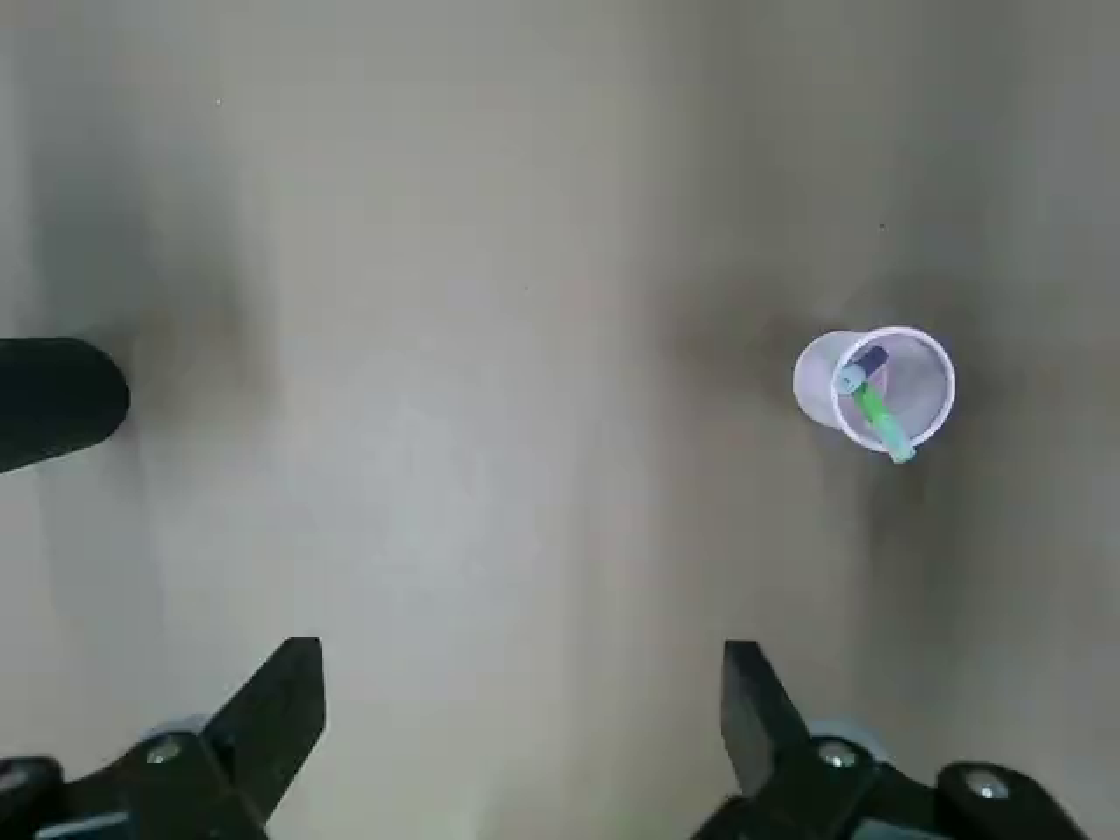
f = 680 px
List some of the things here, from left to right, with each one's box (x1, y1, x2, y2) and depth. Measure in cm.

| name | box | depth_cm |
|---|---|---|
| black cylinder | [0, 338, 130, 472] | 49.1 |
| white plastic cup | [793, 326, 956, 453] | 52.1 |
| green marker | [852, 382, 915, 464] | 50.3 |

